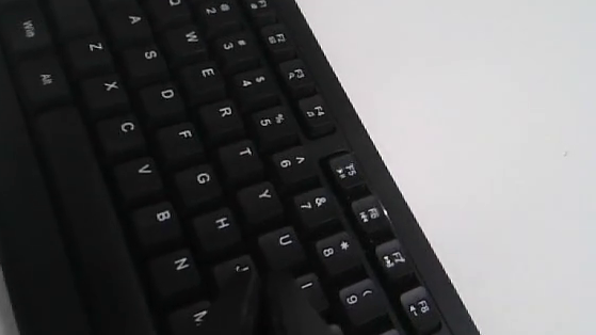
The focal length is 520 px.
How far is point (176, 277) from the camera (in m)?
0.178
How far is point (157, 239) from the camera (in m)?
0.182
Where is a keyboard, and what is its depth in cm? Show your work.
Position in the image: (171, 141)
Edges: (7, 283), (394, 181)
Span in pixels = √((394 − 7)² + (283 − 181)²) = 400 px
True span ≈ 14.7 cm
Depth = focal length × true span / span in pixels = 520 × 14.7 / 400 = 19.1 cm
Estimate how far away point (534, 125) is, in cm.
27.0
